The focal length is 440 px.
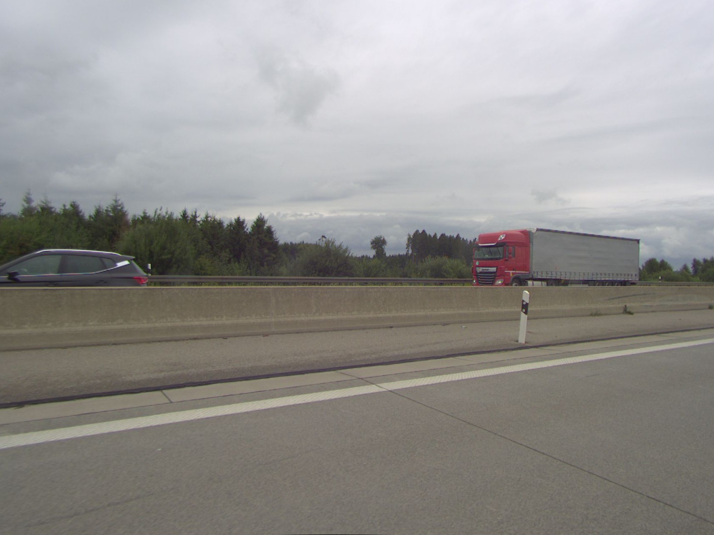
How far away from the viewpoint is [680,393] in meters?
5.75

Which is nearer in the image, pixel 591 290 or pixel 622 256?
pixel 591 290

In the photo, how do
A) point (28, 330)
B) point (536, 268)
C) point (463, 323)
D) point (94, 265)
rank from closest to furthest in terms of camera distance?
1. point (28, 330)
2. point (463, 323)
3. point (536, 268)
4. point (94, 265)

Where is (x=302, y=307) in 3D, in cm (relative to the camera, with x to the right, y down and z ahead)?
(-113, 79, 893)

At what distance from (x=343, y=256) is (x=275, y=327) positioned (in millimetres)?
45480

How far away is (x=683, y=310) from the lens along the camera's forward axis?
16.7 m

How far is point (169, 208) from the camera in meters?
42.4

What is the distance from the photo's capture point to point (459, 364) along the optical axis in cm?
713

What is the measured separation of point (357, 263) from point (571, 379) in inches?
2070

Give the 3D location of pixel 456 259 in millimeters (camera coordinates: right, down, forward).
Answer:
(15588, -1231, 69949)

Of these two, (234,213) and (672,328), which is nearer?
(672,328)

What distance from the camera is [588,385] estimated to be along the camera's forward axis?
5972 millimetres

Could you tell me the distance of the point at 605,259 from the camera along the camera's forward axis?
3400 centimetres

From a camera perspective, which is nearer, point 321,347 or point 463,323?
point 321,347

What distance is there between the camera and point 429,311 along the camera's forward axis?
10.8 m

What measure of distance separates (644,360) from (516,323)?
3.69 m

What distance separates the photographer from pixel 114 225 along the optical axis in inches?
1921

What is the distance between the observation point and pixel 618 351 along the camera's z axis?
28.2ft

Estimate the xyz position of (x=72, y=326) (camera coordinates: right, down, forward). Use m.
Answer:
(-4.46, 0.89, 6.66)

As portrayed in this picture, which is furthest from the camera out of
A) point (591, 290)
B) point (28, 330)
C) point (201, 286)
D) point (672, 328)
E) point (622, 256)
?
point (622, 256)

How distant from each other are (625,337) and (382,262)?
4842 cm

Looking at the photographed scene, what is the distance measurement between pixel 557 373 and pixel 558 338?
3.77 meters

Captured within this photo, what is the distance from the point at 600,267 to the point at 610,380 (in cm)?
3098
